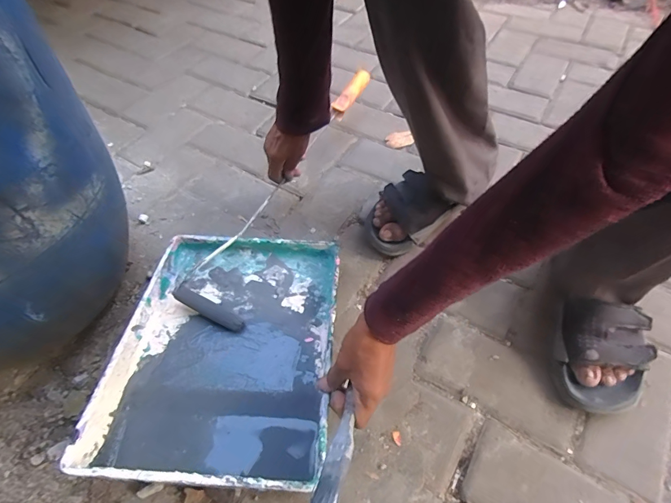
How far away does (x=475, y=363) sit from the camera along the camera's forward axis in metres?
0.547

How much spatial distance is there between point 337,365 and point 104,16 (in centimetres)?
145.9

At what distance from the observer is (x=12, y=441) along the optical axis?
1.606 feet

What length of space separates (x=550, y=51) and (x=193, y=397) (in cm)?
120.4

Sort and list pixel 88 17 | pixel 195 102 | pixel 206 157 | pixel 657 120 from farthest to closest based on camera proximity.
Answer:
pixel 88 17
pixel 195 102
pixel 206 157
pixel 657 120

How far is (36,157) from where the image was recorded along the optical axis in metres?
0.392

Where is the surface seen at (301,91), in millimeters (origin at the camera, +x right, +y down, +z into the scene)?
(-49, -231, 552)

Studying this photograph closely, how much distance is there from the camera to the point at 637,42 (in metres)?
1.102

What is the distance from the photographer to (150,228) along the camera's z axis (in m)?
0.712

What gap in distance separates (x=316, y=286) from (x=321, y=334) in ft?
0.276

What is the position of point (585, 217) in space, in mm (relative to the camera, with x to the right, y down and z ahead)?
(172, -23, 264)

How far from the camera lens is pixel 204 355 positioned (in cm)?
53.9

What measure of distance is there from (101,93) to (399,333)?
3.109 ft

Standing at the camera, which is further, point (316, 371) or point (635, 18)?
point (635, 18)

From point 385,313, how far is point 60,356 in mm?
508

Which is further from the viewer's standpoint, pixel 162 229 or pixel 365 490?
pixel 162 229

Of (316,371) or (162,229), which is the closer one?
(316,371)

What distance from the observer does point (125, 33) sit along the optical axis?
121.5 centimetres

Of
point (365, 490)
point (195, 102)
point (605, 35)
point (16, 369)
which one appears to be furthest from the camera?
point (605, 35)

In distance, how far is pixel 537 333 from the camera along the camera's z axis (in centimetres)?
56.6

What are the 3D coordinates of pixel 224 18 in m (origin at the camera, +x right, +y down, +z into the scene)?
(-0.356, -0.747, 1.231)

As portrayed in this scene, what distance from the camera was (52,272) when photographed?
1.464 feet

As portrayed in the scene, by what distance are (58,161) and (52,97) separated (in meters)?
0.070
